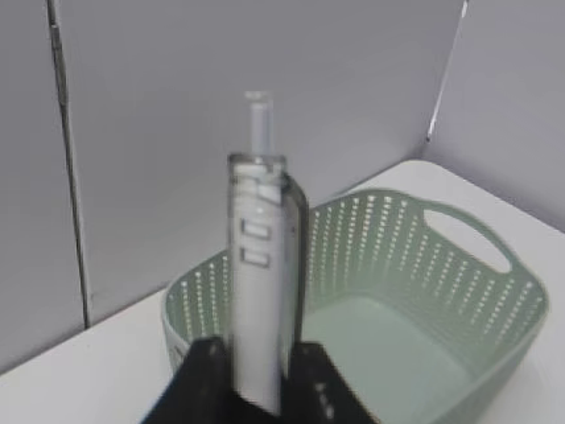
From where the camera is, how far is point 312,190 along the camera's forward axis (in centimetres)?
57.4

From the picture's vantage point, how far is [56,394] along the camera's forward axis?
15.96 inches

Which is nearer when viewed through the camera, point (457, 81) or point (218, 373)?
point (218, 373)

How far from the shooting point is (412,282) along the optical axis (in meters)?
0.474

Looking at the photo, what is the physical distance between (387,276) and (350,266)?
0.028m

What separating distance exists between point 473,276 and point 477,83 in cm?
24.5

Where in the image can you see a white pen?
(255,279)

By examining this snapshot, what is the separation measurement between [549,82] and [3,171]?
1.459 ft

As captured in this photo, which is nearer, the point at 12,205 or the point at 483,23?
the point at 12,205

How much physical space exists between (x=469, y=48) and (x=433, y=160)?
12.2 centimetres

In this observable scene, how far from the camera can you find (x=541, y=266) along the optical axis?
549 millimetres

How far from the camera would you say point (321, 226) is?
0.451m

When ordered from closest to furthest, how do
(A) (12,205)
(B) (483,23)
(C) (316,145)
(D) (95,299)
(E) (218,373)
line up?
(E) (218,373), (A) (12,205), (D) (95,299), (C) (316,145), (B) (483,23)

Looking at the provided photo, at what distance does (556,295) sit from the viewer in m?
0.523

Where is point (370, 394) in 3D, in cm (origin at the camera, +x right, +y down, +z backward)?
(5.7, 12.0, -43.1)

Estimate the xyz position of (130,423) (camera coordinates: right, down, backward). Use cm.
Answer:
(-9.4, 13.0, -39.6)

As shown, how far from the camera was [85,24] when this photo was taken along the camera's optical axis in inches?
13.15

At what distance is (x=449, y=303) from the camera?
457 millimetres
